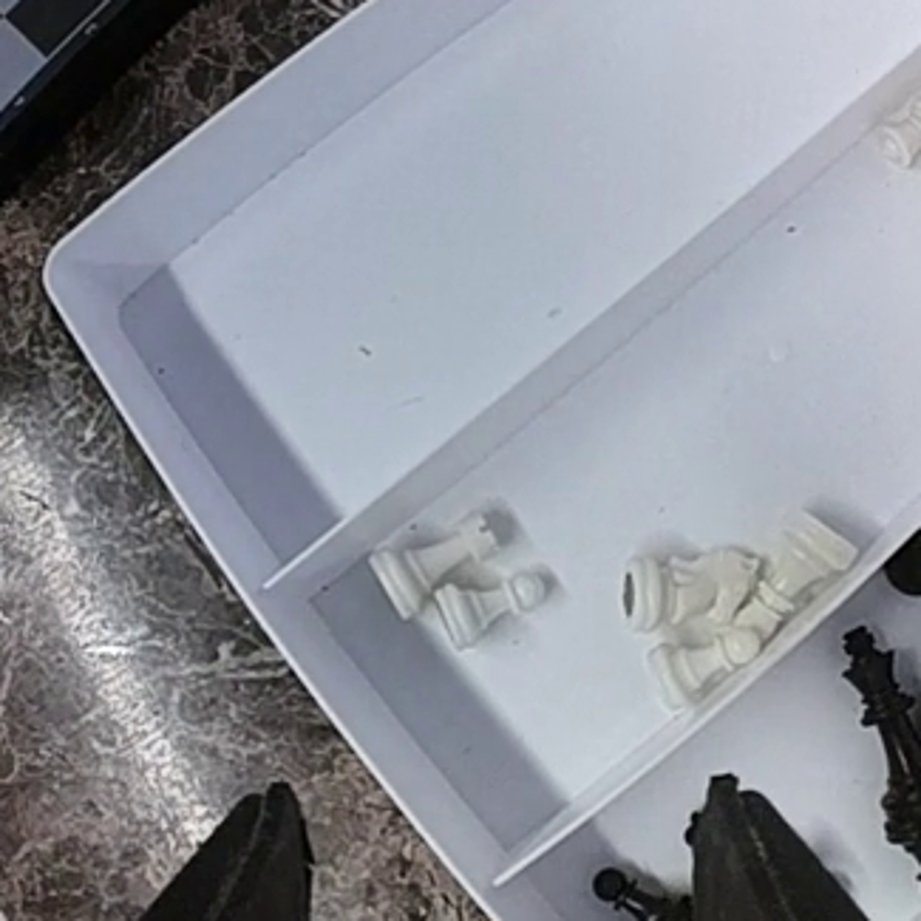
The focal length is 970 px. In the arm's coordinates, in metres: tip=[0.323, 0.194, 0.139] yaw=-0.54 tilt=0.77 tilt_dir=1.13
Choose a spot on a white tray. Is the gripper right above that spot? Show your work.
White tray: pixel (554, 177)
Where the gripper would land: (556, 739)
Error right in the picture: about 0.003 m
Error up in the picture: about 0.141 m
Picture right, in the arm's axes = (cos(yaw), sin(yaw)) = (cos(-0.54), sin(-0.54)) = (0.858, -0.514)
Picture up, in the arm's axes = (-sin(yaw), cos(yaw)) = (0.514, 0.858)
Move = error right * picture right + error up * picture up = 0.003 * (0.858, -0.514) + 0.141 * (0.514, 0.858) = (0.075, 0.119) m
Goal = tip + move = (0.323, 0.194) + (0.075, 0.119) = (0.398, 0.313) m
Length of the move = sqrt(0.075^2 + 0.119^2) = 0.141 m
Lined up (within 0.02 m)? 0.141 >= 0.02, so no
